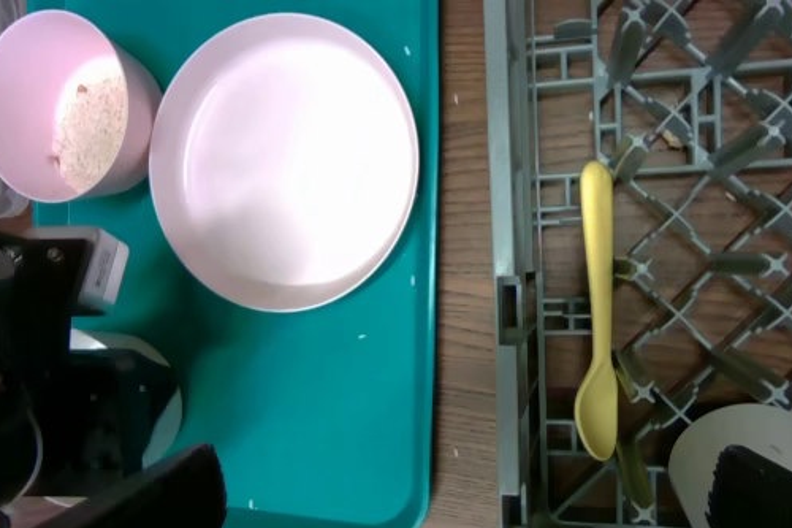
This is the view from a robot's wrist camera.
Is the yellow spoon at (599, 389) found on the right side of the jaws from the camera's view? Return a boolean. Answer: True
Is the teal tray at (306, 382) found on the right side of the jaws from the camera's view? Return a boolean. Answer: False
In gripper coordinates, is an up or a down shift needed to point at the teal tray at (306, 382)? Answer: down
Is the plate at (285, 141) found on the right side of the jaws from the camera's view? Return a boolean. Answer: False
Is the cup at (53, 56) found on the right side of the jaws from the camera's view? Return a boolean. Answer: False
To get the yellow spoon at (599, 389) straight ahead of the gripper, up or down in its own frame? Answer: down
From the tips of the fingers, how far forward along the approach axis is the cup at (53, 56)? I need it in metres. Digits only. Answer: 0.306
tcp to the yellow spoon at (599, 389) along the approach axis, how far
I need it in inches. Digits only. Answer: 6.1
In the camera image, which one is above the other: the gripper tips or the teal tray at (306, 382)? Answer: The teal tray at (306, 382)
